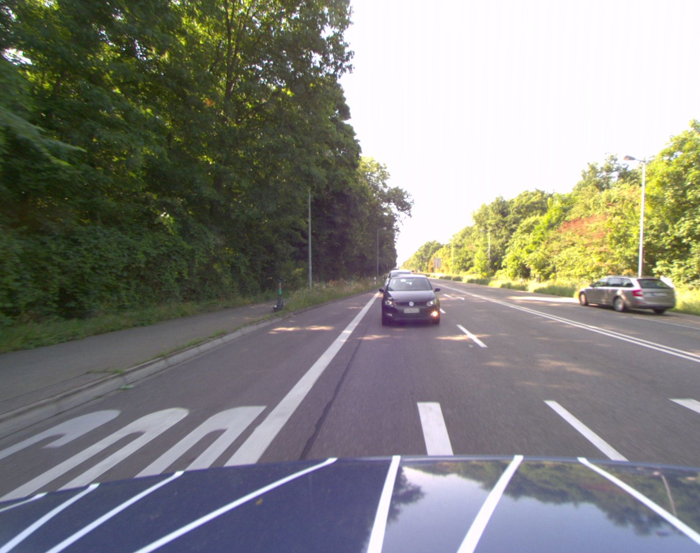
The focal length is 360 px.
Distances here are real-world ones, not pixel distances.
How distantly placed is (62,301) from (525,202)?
59828 millimetres

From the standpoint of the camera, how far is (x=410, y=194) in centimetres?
5221

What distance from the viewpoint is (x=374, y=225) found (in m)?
52.9

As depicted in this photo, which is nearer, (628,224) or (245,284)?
(245,284)

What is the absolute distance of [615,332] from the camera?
8576mm

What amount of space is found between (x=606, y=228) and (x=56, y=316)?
33.0 meters

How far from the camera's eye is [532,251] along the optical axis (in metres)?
41.4

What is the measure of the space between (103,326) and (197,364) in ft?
13.2

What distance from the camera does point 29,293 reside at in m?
9.70

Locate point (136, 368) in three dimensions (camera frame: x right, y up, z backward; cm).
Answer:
(-347, -154, -656)

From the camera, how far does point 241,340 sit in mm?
9640

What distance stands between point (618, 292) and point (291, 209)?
13.9 metres

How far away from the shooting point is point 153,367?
6596 millimetres

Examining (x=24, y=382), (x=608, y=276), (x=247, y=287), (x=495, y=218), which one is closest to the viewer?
(x=24, y=382)

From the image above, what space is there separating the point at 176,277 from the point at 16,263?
502 cm

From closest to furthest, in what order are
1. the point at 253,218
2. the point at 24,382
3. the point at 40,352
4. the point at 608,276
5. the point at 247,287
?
the point at 24,382, the point at 40,352, the point at 253,218, the point at 247,287, the point at 608,276

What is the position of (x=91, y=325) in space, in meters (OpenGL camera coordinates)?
(-6.75, -1.30, -10.64)

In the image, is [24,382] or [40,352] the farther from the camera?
[40,352]

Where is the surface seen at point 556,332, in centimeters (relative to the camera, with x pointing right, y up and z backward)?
(547, -146, -885)

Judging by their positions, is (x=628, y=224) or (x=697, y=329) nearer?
(x=697, y=329)

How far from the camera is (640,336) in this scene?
813 centimetres

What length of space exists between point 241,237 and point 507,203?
5297cm

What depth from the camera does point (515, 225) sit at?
5385cm
